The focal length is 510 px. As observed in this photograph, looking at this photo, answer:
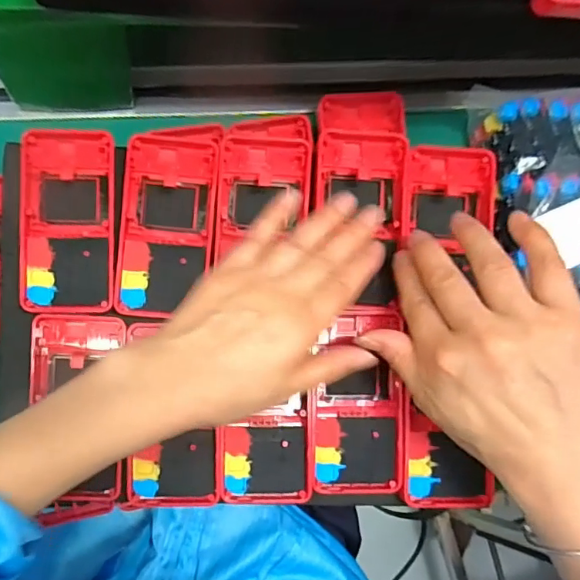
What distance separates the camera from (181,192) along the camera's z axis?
1.208 feet

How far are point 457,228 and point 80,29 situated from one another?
273 mm

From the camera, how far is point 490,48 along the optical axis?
537 millimetres

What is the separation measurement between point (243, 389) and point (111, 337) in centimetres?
10.2

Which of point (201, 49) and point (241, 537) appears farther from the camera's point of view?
point (201, 49)

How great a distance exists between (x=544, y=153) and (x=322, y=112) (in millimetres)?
157

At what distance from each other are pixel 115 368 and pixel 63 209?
14.7 cm

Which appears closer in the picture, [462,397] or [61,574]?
[462,397]

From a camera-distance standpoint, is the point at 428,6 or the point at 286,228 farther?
the point at 428,6

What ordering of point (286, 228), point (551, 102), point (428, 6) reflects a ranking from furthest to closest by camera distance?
point (428, 6)
point (551, 102)
point (286, 228)

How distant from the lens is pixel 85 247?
0.33 m

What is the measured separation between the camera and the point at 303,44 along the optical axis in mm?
554

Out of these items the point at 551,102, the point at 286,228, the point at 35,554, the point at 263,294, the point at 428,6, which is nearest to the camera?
the point at 263,294

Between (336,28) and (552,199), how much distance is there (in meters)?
0.26

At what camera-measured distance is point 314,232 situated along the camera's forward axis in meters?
0.32

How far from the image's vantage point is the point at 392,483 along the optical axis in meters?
0.35

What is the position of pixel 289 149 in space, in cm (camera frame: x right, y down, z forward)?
(-0.6, -9.4, 38.8)

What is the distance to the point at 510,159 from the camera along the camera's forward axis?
1.402 ft

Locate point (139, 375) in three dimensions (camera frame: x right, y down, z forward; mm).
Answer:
(-81, 46, 259)

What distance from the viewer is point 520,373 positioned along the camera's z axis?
0.30m

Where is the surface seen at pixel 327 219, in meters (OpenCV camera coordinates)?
(0.018, -0.038, 0.328)

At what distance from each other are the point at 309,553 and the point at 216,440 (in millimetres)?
155

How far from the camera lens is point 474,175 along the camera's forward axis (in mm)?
414
